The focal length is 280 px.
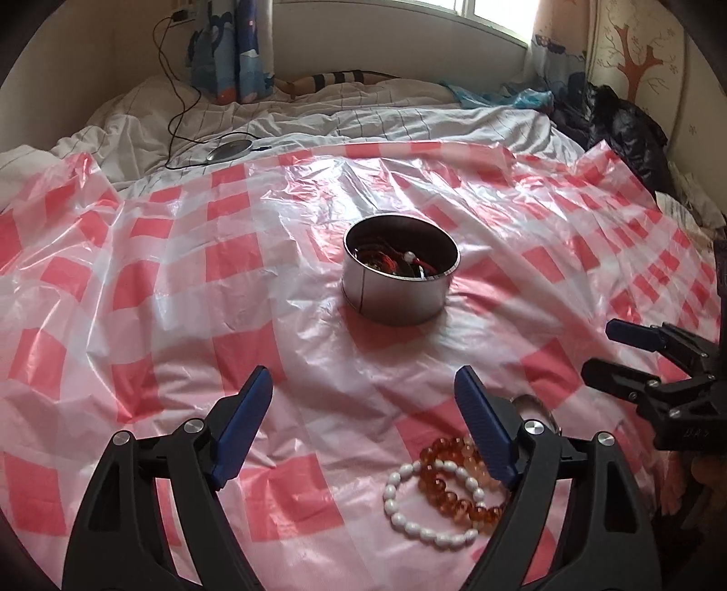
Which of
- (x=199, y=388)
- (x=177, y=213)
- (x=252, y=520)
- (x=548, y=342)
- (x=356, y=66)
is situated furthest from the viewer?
(x=356, y=66)

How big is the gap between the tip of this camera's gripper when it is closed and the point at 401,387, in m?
0.069

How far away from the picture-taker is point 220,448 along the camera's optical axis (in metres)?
0.064

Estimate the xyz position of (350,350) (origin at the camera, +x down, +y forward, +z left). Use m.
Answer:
(0.041, 0.206, 0.008)

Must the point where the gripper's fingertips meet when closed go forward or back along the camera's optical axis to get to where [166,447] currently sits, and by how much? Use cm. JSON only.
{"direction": "back", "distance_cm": 7.0}

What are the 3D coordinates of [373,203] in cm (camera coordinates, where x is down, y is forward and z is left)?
(-11.8, 34.7, -1.6)

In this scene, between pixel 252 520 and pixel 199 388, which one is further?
pixel 199 388

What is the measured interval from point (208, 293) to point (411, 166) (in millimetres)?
364

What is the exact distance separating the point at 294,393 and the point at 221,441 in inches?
4.81

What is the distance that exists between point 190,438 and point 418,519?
5.48 inches

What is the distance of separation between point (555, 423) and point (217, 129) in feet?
2.727

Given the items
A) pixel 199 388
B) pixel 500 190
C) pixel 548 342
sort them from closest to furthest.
pixel 199 388, pixel 548 342, pixel 500 190

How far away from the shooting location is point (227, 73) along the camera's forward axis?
0.533 meters

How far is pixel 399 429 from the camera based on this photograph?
0.171 metres

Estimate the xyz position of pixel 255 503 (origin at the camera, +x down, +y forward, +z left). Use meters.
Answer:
(0.125, 0.125, 0.064)

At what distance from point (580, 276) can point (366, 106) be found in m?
0.704

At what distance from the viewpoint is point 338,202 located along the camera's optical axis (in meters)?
0.344

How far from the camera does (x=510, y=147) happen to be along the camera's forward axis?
0.602 meters

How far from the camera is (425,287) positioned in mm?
205

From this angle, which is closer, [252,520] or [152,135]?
[252,520]

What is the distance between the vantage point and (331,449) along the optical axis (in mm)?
163

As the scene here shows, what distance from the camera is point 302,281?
0.244 metres

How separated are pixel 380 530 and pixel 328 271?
21.6 centimetres

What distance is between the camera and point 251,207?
0.308m

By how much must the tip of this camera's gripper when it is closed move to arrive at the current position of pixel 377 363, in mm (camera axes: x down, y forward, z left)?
(14, 69, -12)

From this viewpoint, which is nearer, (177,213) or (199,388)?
(199,388)

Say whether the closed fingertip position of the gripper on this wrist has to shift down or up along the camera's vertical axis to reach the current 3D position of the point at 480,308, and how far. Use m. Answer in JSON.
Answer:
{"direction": "up", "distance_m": 0.023}
